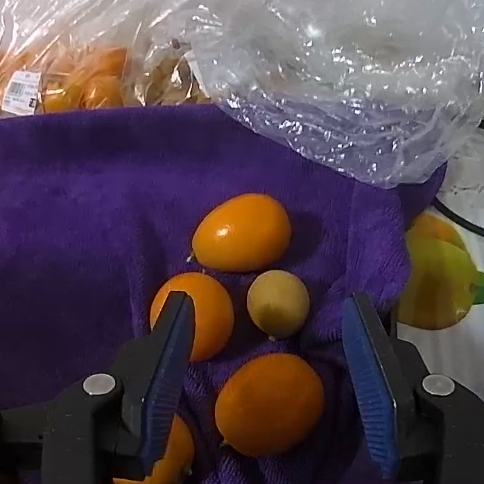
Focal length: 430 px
Which is closer to the camera if you compare the purple towel and the small yellow-brown round fruit at x=277, y=299?
Answer:
Closer: the small yellow-brown round fruit
How far should the jaws open to grab the small yellow-brown round fruit at x=277, y=299?
Answer:
Just about 1 in.
Depth reading at the orange fruit at x=269, y=406?
Answer:
Approximately 5 in.
